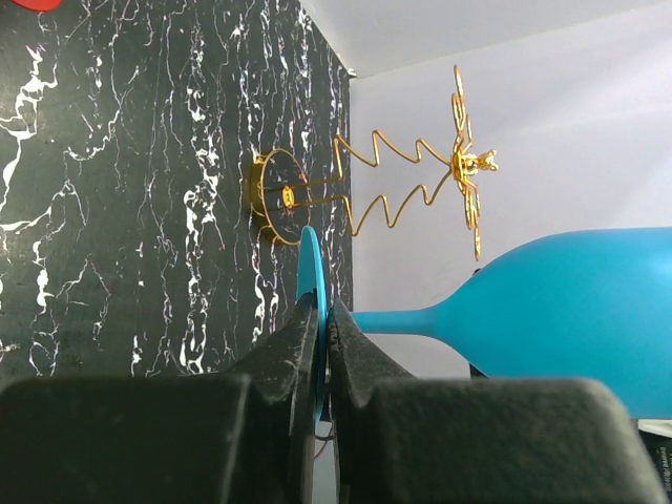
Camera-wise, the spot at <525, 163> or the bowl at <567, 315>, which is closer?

That's the bowl at <567, 315>.

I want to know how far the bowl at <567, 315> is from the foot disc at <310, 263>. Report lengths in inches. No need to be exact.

About 4 inches, straight-line.

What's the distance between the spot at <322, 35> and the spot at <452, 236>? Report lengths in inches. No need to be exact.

approx 21 inches

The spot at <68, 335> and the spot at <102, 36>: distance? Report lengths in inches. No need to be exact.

About 11 inches apart.

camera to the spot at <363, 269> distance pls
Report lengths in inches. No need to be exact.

Looks like 38 inches.

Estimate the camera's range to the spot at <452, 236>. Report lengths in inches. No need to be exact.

The spot at <452, 236> sits about 36 inches away.

